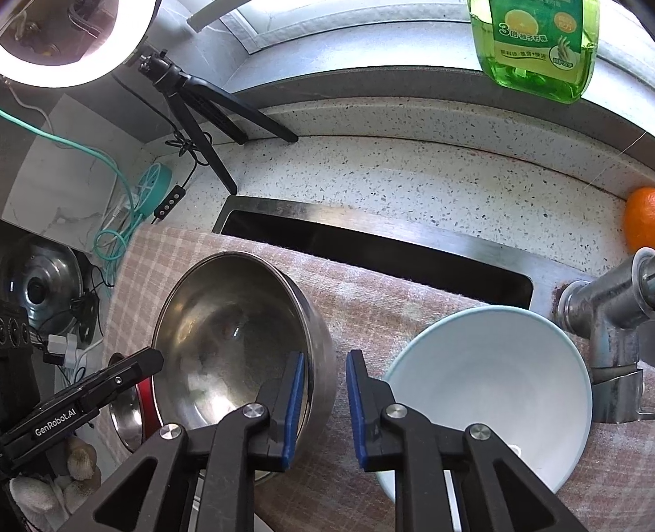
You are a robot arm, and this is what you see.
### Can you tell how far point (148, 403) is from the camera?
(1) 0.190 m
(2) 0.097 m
1

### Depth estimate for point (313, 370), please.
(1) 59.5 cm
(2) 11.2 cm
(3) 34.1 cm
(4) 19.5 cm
2

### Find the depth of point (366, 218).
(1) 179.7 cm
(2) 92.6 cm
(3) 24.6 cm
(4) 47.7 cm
3

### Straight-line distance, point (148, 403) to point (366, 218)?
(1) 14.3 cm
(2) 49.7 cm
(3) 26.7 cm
3

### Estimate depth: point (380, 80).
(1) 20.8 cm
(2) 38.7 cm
1

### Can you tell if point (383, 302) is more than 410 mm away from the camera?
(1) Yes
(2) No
2

